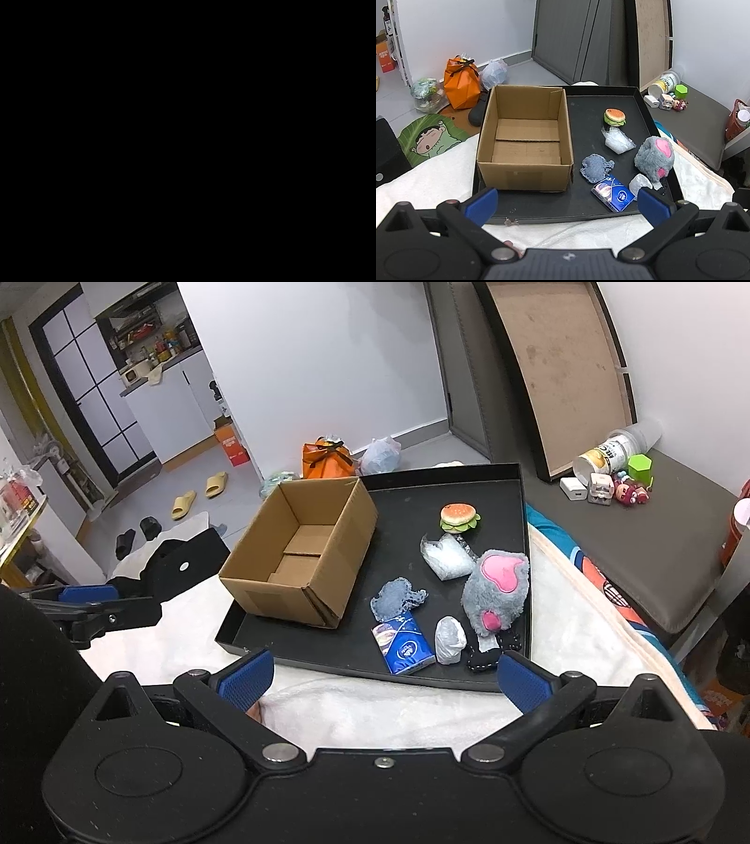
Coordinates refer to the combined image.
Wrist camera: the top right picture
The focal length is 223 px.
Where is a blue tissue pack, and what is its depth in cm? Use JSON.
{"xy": [612, 194], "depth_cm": 40.3}
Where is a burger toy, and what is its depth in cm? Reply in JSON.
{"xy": [614, 117], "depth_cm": 51.4}
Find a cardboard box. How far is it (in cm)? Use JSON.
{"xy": [525, 142], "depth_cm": 47.3}
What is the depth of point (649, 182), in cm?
41.5
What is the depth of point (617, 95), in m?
0.617
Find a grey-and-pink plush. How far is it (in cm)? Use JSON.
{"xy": [654, 158], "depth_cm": 41.7}
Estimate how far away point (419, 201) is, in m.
0.339
